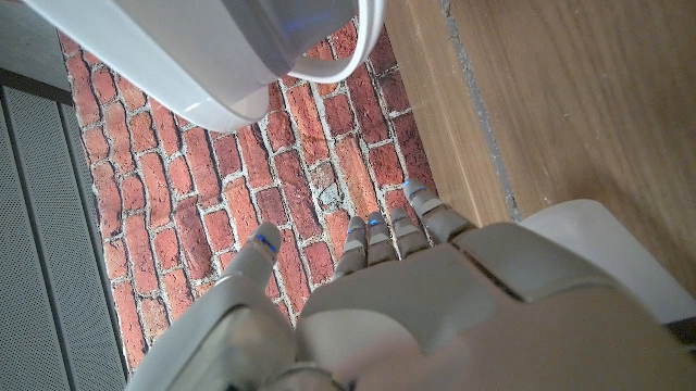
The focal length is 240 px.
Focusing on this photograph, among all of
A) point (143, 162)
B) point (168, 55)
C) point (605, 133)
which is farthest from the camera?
point (143, 162)

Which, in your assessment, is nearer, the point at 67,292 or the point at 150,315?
the point at 150,315

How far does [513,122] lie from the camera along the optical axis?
210 millimetres

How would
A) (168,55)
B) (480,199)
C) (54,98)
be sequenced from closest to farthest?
(168,55), (480,199), (54,98)

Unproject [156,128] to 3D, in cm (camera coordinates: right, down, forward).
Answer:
(-46.7, -16.9, 60.6)

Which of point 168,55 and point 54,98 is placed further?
point 54,98

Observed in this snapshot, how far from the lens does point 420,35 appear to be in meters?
0.35

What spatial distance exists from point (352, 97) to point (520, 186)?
39.9cm

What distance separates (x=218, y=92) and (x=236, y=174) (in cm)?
50.3

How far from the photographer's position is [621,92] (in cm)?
12.3

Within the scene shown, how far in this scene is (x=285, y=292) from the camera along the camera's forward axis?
1.840 ft

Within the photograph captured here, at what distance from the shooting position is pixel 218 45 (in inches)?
3.67

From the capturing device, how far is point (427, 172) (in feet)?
1.68

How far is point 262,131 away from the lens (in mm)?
565

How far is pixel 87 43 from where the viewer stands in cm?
7.2

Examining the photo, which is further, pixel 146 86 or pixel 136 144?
pixel 136 144

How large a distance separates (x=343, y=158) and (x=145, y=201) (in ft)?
1.65

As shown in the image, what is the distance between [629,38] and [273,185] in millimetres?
531

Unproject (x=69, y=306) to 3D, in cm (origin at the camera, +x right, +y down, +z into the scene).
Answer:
(-118.6, 41.8, 105.0)

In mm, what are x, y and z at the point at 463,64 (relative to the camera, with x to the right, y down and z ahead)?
(132, -137, 262)

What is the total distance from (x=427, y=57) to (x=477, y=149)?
0.512ft

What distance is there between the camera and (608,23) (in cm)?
11.9

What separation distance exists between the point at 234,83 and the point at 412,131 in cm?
46.4
